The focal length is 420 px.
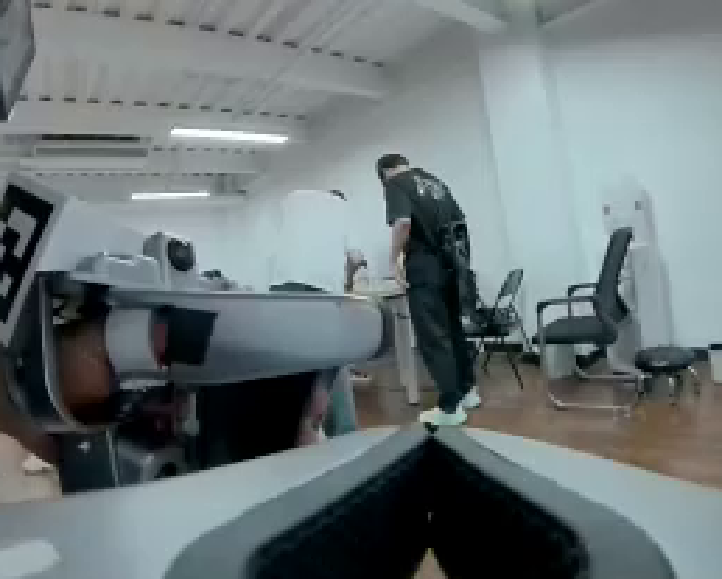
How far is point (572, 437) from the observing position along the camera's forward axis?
5.594 feet

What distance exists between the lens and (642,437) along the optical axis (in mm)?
1508

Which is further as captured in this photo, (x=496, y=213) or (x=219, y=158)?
(x=219, y=158)

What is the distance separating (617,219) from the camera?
2.139 meters

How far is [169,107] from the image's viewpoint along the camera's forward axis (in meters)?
3.710

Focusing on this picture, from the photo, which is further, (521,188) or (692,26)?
(521,188)

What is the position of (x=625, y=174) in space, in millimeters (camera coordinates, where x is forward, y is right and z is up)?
(2085, 1522, 646)

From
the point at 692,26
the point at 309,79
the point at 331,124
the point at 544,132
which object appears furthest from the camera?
the point at 331,124

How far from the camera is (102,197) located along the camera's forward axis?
4.026 m

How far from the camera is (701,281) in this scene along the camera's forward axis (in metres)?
1.853

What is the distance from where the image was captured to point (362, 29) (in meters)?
2.789

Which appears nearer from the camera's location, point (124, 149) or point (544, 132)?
point (544, 132)

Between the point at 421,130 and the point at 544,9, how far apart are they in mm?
1337

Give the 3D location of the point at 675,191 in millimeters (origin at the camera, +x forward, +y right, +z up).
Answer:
(1874, 1709, 505)

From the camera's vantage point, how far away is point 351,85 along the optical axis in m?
3.289

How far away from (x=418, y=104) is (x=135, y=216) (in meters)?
2.996

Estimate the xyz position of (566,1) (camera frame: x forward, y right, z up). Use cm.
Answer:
(210.3, 126.4, 183.2)

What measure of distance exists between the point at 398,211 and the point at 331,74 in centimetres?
182.0

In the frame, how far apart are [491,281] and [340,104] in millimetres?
2374

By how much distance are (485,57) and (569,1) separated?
68.3cm

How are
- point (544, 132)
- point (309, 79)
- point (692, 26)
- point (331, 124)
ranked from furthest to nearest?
point (331, 124) > point (309, 79) > point (544, 132) > point (692, 26)

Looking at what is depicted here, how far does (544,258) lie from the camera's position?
8.266ft

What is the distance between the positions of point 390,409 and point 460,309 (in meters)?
0.768
